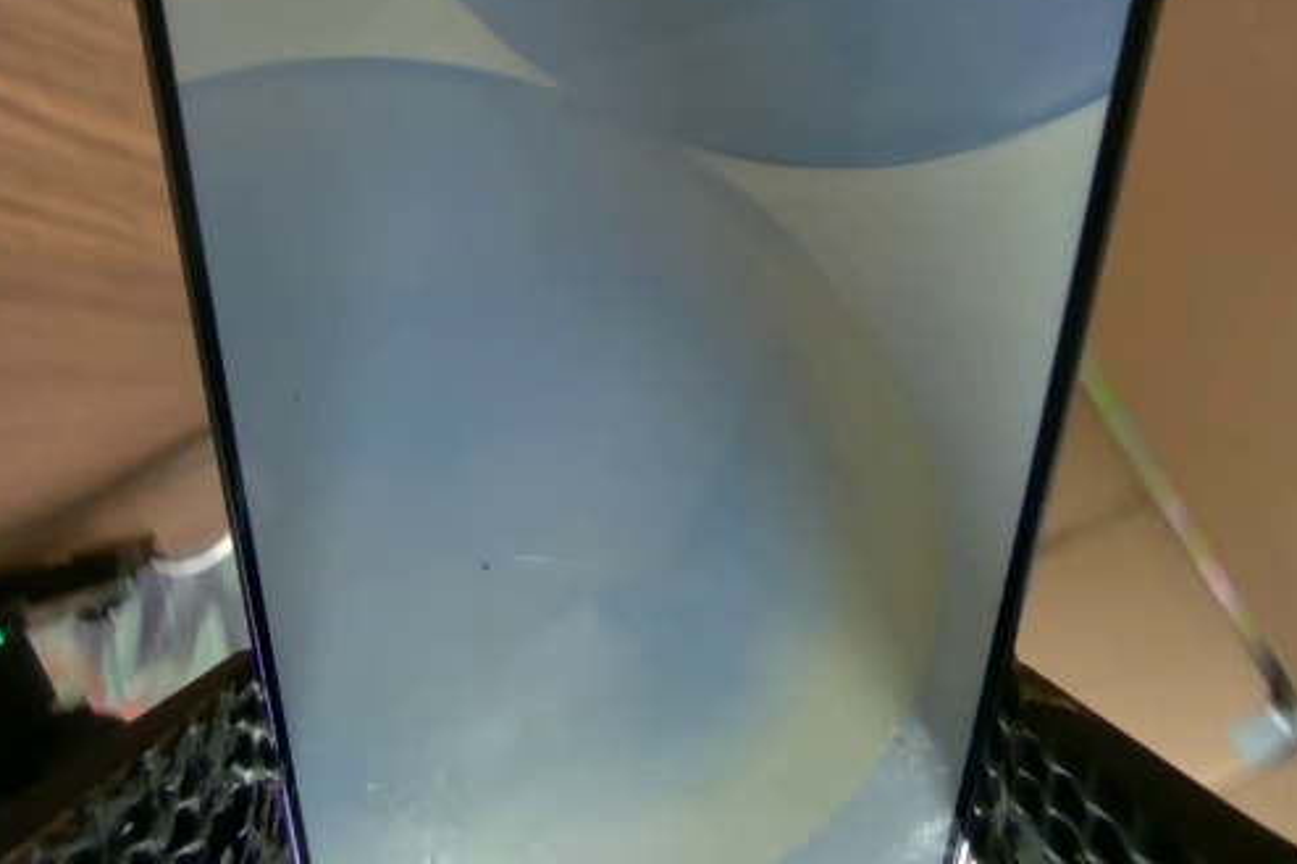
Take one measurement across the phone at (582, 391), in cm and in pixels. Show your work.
True size ≈ 7.4 cm
Opposite edges: (208, 391), (1067, 391)
Size in pixels = 1067 − 208 = 859 px
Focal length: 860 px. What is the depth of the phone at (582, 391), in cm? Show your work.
Distance = focal length × true size ÷ size in pixels = 860 × 7.4 ÷ 859 = 7.4 cm
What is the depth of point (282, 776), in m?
0.089
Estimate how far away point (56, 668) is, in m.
0.538
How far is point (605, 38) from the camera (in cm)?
6.2
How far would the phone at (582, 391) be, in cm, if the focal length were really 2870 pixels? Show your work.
Distance = focal length × true size ÷ size in pixels = 2870 × 7.4 ÷ 859 = 24.7 cm
